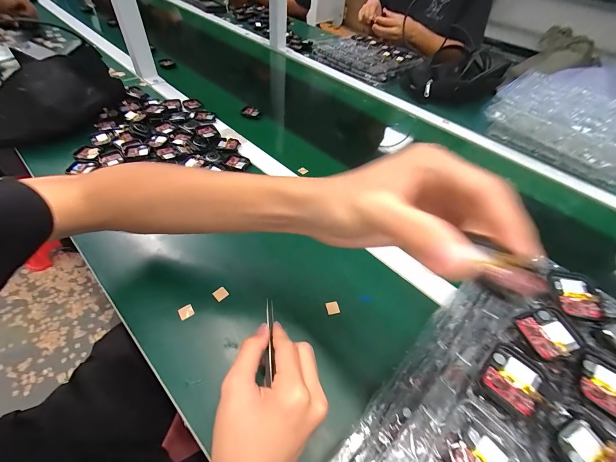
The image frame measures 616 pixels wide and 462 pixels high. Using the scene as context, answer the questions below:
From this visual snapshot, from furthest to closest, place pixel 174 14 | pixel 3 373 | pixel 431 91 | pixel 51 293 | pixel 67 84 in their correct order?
1. pixel 174 14
2. pixel 51 293
3. pixel 3 373
4. pixel 431 91
5. pixel 67 84

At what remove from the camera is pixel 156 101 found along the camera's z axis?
642 millimetres

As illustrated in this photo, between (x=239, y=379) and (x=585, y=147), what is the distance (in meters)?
0.758

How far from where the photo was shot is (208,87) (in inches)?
32.97

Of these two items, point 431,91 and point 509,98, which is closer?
point 509,98

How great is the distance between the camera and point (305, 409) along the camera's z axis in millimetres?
222

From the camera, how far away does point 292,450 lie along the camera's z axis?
226 mm

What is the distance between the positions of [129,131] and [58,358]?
2.913 ft

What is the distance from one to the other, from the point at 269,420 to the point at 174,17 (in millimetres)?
2012

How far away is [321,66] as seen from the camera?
89.8 cm

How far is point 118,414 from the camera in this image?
0.389 metres

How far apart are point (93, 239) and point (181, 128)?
0.981ft

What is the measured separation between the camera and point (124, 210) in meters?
0.283

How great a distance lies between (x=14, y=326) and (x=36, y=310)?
2.79 inches

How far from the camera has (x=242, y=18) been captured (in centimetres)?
113.5

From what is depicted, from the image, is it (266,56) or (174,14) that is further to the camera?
(174,14)

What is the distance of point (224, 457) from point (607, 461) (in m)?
0.250

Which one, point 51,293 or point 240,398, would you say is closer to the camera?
point 240,398

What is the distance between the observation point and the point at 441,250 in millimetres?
132

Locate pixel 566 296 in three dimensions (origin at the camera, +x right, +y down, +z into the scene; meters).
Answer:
(0.224, 0.057, 0.249)

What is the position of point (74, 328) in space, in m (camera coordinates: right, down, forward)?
(-0.844, 0.352, 1.039)

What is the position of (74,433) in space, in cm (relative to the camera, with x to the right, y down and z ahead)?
(-29.8, 26.0, 36.7)

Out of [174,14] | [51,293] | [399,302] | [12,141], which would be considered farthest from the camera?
[174,14]
